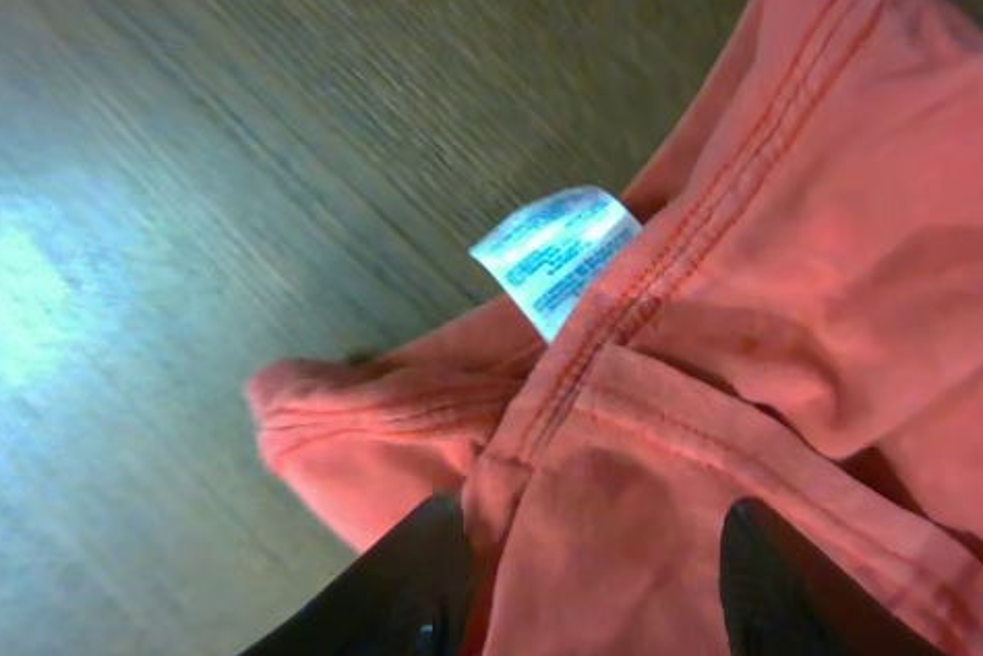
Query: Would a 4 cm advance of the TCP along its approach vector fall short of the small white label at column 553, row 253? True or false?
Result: true
